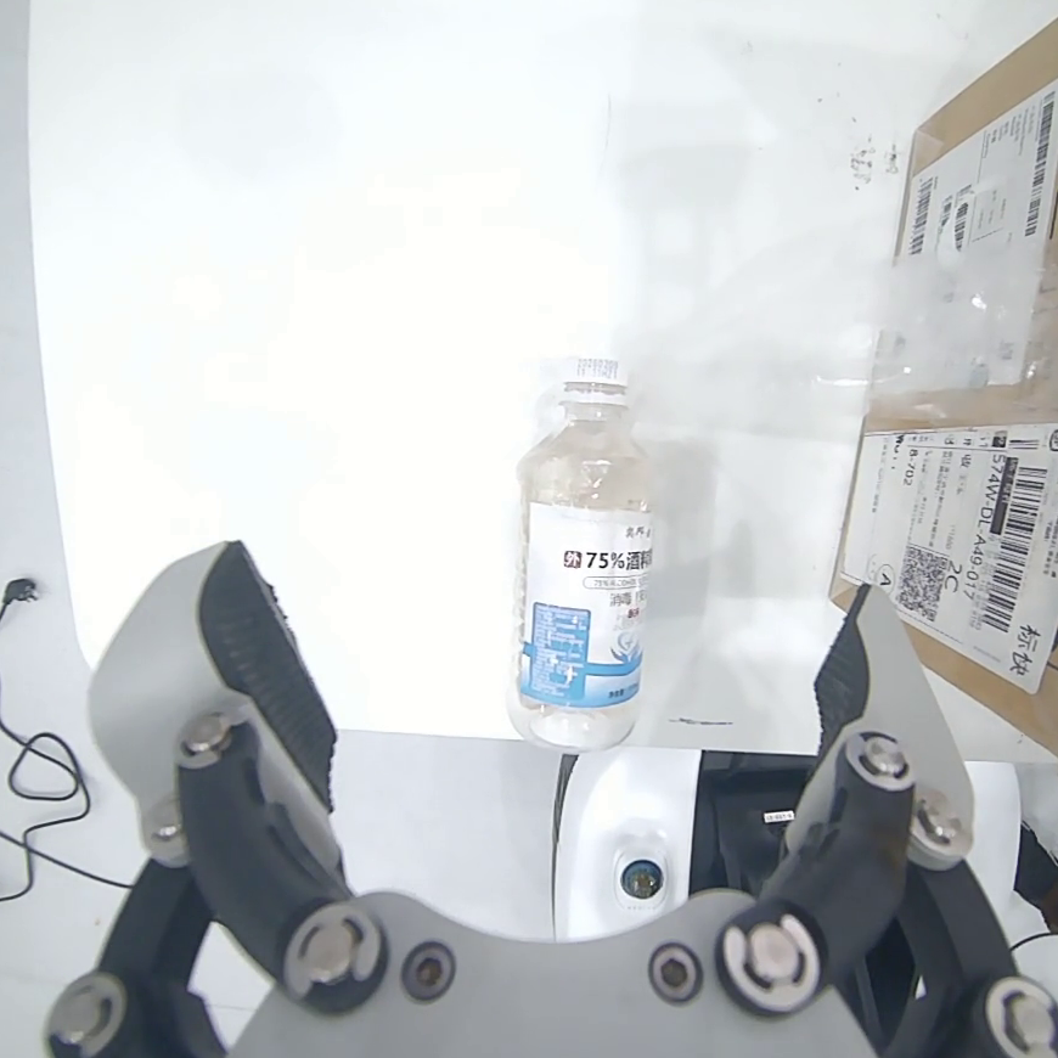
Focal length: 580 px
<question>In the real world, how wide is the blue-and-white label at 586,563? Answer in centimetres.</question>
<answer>Roughly 5.2 cm.</answer>
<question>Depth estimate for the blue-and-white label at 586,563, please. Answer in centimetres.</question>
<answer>Approximately 24.6 cm.</answer>
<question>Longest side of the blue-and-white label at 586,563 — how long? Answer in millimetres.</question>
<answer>87 mm end to end.</answer>
